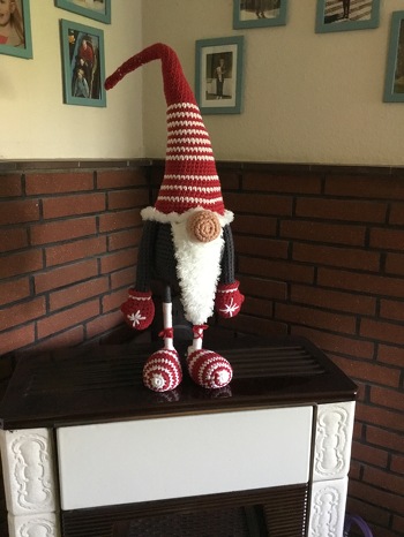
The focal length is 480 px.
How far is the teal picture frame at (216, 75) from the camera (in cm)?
150.3
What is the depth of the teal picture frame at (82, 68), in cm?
141.8
